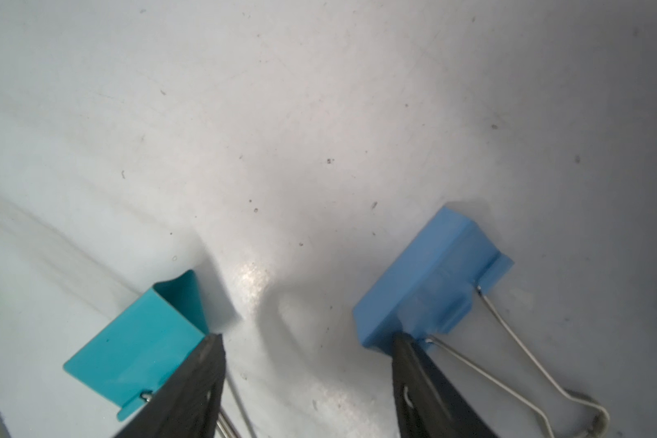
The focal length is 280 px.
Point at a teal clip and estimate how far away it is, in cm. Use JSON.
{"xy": [127, 361], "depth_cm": 10.6}
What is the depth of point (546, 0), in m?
0.095
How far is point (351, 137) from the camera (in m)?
0.106
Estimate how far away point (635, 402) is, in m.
0.087
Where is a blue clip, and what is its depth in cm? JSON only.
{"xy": [417, 302], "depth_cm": 9.0}
